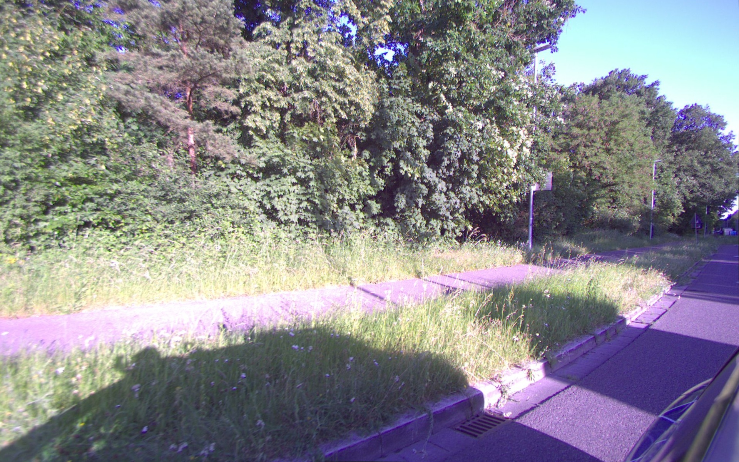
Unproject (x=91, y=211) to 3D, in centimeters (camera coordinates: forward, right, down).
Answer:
(732, -523, -28)

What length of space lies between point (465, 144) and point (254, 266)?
281 inches

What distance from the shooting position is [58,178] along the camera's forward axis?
7002 mm

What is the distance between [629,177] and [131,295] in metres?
40.5

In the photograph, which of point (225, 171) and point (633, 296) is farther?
point (225, 171)

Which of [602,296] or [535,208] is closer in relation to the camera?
[602,296]

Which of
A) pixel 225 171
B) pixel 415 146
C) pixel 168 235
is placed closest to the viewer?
pixel 168 235

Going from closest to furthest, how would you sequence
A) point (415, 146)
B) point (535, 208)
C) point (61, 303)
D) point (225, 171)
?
1. point (61, 303)
2. point (225, 171)
3. point (415, 146)
4. point (535, 208)

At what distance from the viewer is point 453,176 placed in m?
13.0

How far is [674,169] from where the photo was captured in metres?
51.2

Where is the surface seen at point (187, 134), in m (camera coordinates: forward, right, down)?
(9.84, -4.56, -2.27)

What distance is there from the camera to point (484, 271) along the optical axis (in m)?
11.2

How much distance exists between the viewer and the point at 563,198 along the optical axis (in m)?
19.2

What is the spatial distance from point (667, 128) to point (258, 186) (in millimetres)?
55499

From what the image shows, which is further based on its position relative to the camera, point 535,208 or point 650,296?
point 535,208

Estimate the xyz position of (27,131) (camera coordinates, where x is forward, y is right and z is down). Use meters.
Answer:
(6.58, -5.80, -1.58)

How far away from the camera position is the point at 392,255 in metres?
10.4

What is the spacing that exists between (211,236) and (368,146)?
6.12 meters

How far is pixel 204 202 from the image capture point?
31.6 feet

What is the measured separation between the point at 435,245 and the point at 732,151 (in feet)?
202

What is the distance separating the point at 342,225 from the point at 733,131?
66206 millimetres

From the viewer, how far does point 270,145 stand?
40.7ft

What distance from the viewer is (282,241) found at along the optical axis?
9196 millimetres
